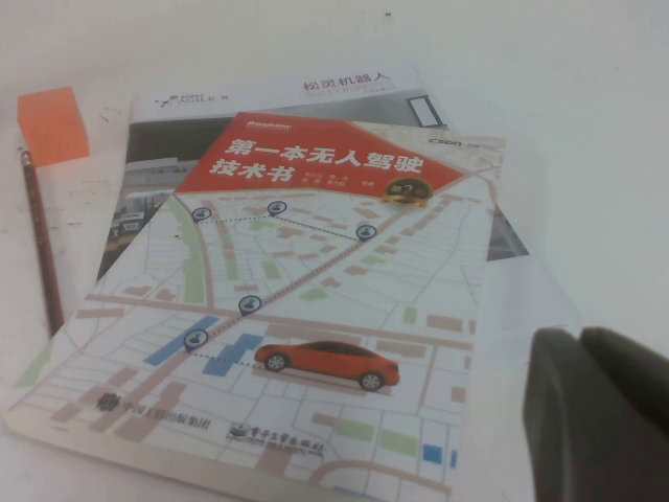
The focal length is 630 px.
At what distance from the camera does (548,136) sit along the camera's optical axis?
419 millimetres

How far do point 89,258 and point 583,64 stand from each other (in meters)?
0.393

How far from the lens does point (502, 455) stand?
242 mm

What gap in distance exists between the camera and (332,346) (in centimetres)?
26.9

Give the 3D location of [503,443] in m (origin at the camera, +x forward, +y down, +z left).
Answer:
(0.246, 0.072, -0.069)

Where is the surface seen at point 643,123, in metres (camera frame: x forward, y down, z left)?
(0.424, -0.089, -0.211)

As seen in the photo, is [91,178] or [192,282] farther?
[91,178]

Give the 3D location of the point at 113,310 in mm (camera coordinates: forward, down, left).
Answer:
(295, 24, 99)

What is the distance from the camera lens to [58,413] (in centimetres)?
25.7

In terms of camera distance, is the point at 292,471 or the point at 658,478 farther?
the point at 292,471

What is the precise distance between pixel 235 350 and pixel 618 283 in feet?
0.614

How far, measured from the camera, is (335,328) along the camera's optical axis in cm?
27.7

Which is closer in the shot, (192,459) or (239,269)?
(192,459)

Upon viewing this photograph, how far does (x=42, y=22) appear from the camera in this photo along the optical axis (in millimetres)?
656

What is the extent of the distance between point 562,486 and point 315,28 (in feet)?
1.823

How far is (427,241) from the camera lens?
32.1 centimetres

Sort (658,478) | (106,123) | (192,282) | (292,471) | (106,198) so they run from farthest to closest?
(106,123) → (106,198) → (192,282) → (292,471) → (658,478)

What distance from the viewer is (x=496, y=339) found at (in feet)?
0.939

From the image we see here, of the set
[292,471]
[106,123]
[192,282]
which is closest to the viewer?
[292,471]

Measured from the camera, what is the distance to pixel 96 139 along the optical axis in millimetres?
458

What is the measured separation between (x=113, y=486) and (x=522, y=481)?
15.3cm

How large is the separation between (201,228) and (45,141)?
0.162 meters

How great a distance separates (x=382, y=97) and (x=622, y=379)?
16.06 inches
